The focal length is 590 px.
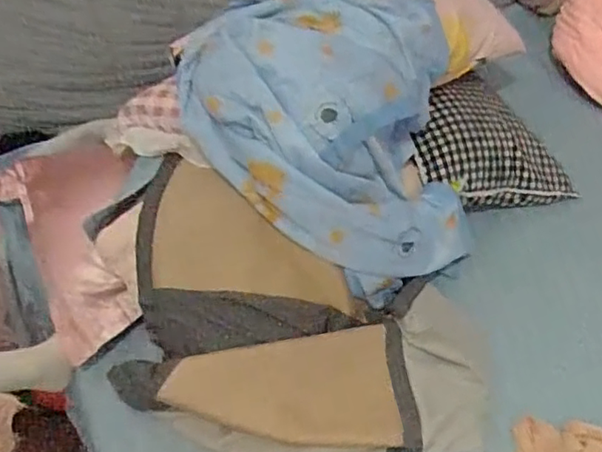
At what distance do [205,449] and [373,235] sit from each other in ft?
1.39

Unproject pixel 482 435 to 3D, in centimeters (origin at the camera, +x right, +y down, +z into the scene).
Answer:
(28.6, 33.0, 89.6)

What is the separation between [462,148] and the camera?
1136 mm

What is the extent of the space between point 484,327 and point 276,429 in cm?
54.1

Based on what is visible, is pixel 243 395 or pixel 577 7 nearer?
pixel 243 395

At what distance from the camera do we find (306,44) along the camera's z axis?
99.2 cm

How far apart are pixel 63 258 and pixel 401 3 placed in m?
0.73

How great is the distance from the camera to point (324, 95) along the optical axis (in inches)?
35.73

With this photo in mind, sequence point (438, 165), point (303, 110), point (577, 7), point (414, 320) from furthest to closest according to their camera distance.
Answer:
point (577, 7)
point (438, 165)
point (414, 320)
point (303, 110)

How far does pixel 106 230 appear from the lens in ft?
3.35

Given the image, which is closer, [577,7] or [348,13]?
[348,13]

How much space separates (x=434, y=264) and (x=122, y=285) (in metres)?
0.53

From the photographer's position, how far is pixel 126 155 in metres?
1.12

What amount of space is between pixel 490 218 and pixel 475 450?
20.78 inches

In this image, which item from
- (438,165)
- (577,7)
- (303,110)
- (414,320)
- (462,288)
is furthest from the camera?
(577,7)

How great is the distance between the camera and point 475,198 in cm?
115.7

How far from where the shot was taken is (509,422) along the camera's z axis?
2.978 feet

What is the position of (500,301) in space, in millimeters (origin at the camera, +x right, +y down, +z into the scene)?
(442, 168, 1258)

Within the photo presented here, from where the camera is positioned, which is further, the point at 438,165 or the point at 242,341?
the point at 438,165

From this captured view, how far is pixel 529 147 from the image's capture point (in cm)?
119.9

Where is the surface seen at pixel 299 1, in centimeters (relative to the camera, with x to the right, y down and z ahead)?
(0.2, -38.8, 103.5)

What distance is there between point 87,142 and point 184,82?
1.057 ft

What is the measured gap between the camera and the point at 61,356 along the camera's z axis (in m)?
1.05
